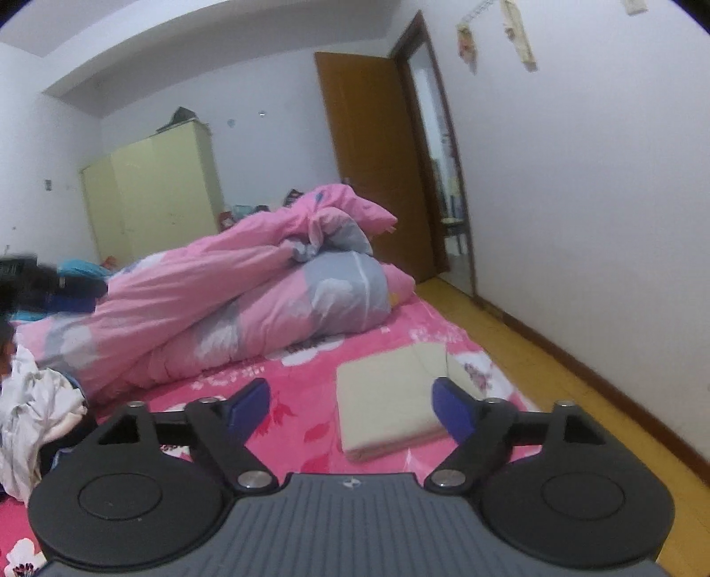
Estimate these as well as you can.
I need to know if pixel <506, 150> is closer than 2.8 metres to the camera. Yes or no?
Yes.

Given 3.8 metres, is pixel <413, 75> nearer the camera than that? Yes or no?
Yes.

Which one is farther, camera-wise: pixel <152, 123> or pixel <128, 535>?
Pixel <152, 123>.

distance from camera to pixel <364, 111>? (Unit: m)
2.19 metres.

